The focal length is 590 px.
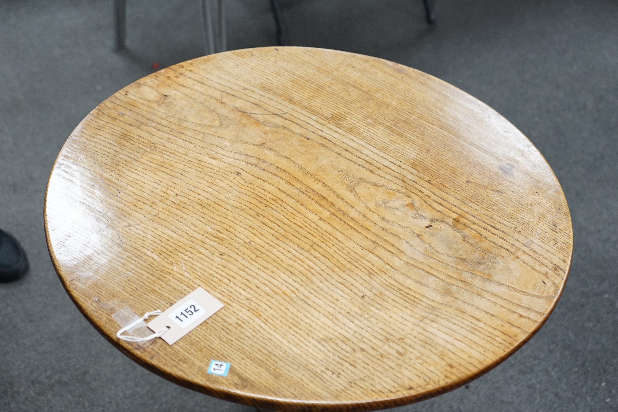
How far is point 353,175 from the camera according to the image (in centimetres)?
89

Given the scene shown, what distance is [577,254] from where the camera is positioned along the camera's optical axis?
162 centimetres

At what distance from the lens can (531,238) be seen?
2.68 ft

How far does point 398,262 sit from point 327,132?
28 cm

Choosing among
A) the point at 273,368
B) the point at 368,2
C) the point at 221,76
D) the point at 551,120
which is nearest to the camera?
the point at 273,368

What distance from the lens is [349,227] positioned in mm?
820

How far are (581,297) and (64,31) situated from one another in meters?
2.00

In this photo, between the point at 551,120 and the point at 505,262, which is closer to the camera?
the point at 505,262

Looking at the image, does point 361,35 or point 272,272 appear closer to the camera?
point 272,272

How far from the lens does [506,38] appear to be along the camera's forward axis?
234cm

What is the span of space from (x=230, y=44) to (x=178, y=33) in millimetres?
225

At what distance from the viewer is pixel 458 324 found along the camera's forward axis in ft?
2.32

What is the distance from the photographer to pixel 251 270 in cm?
76

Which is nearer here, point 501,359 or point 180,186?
point 501,359

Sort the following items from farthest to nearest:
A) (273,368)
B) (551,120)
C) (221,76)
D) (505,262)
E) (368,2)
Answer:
1. (368,2)
2. (551,120)
3. (221,76)
4. (505,262)
5. (273,368)

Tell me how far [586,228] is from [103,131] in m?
1.36

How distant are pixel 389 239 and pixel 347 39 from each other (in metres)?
1.64

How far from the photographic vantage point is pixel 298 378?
648 mm

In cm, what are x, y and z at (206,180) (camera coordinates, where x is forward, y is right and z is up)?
(87, -15, 4)

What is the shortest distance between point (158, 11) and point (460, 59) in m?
1.22

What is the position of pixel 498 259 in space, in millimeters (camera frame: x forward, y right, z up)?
(787, 251, -71)

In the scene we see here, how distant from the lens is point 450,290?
74cm

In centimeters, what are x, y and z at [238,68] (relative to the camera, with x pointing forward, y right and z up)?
(106, -13, 25)
